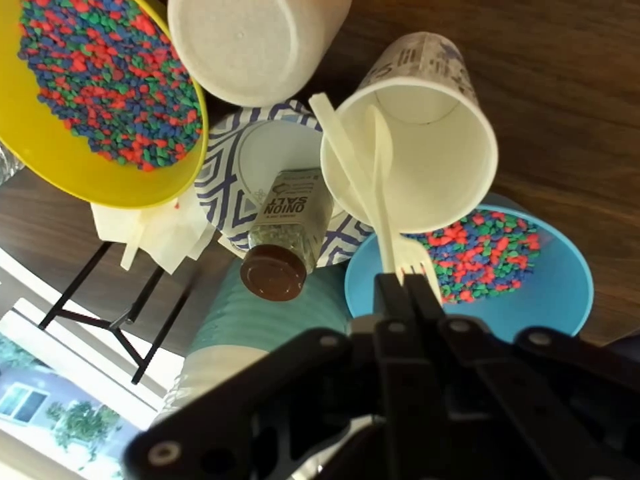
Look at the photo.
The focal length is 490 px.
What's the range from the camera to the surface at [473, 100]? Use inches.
~9.1 inches
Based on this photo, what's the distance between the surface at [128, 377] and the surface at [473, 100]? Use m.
~0.980 meters
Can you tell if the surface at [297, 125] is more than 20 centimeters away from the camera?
Yes
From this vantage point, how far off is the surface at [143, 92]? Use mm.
~375 millimeters
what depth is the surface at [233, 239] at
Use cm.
~42.5 centimeters
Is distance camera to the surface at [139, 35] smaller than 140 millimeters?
No
